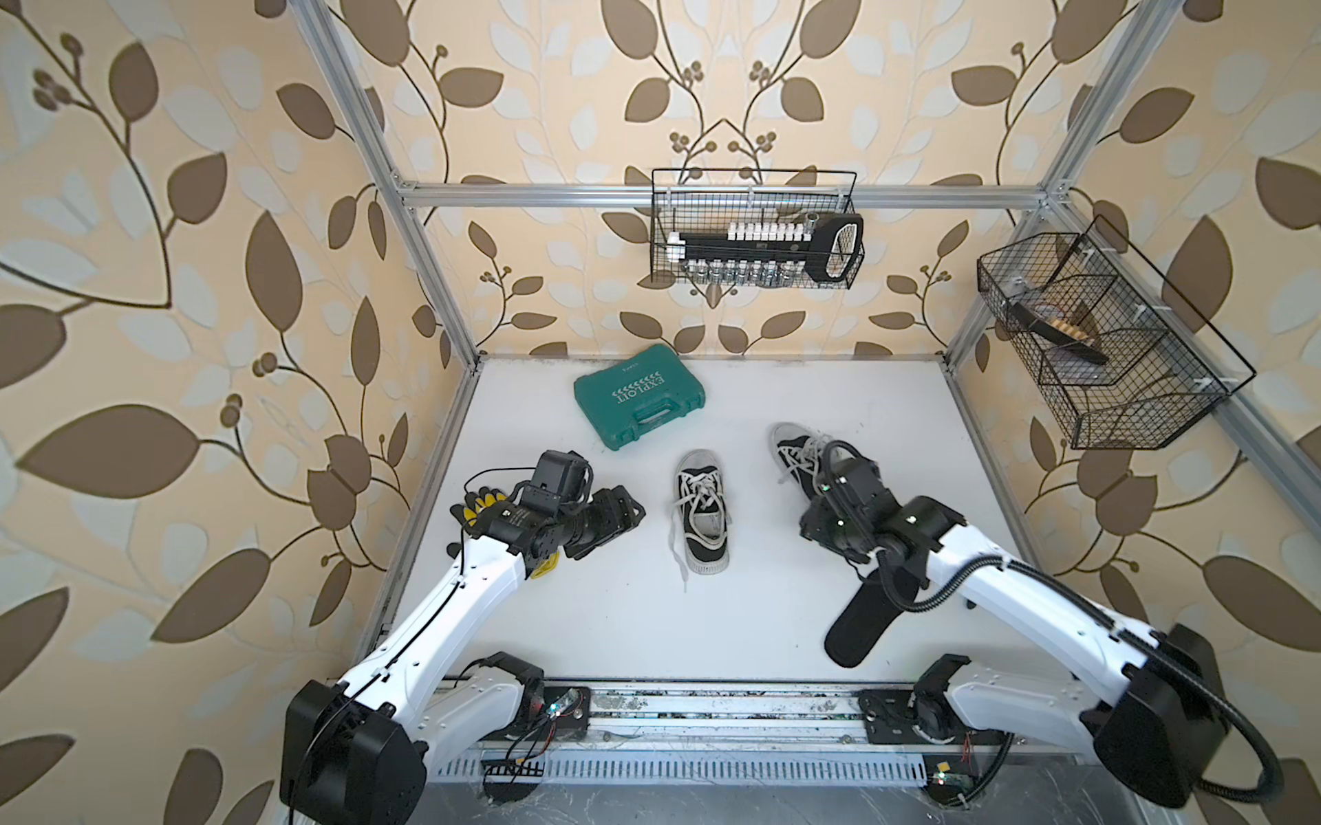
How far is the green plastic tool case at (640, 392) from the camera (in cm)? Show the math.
Opposite edges: (591, 416), (689, 367)
True size: about 24.6 cm
Apparent size = sqrt((689 - 591)^2 + (416 - 367)^2) = 110 px
Focal length: about 510 px
Depth = focal length * true size / apparent size = 510 * 24.6 / 110 = 114.1 cm
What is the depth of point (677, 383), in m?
1.13
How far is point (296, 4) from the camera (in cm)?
70.9
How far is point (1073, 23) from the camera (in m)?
0.75
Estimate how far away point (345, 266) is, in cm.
82.6
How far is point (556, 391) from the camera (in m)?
1.18
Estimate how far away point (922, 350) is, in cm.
125.6
